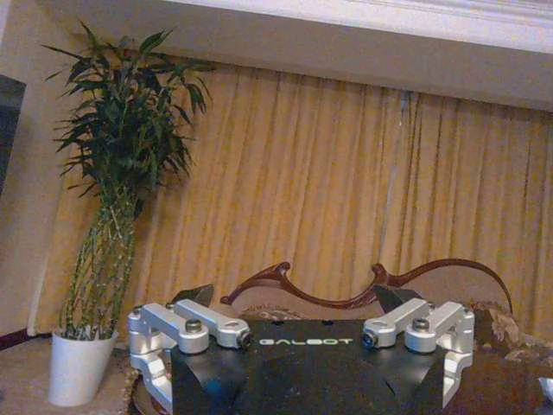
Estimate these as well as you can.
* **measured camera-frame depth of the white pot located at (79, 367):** 1.76 m
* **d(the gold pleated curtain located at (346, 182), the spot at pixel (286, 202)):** 0.48 m
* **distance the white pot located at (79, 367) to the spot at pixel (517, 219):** 3.07 m
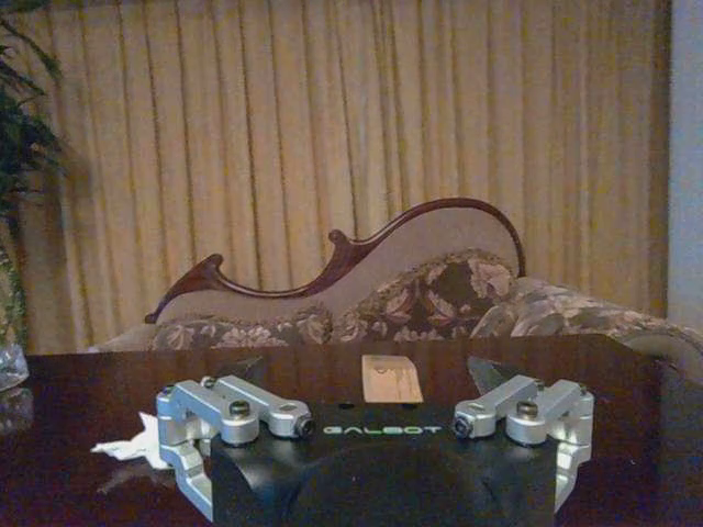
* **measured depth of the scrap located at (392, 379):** 0.48 m
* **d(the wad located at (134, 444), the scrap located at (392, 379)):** 0.27 m
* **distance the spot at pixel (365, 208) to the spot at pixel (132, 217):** 1.34 m
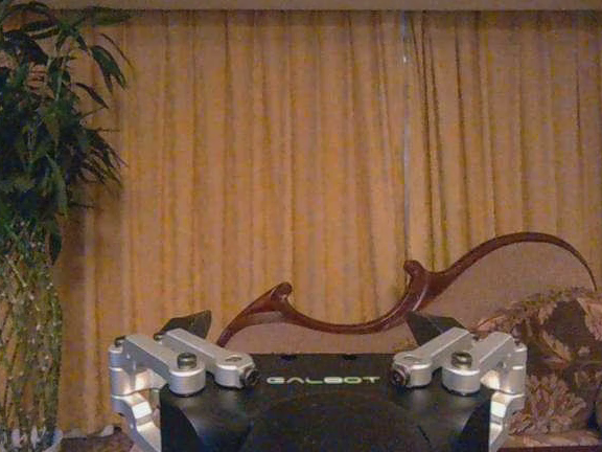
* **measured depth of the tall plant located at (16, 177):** 1.42 m
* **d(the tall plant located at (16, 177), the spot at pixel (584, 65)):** 2.94 m
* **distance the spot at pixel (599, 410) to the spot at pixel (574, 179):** 1.44 m
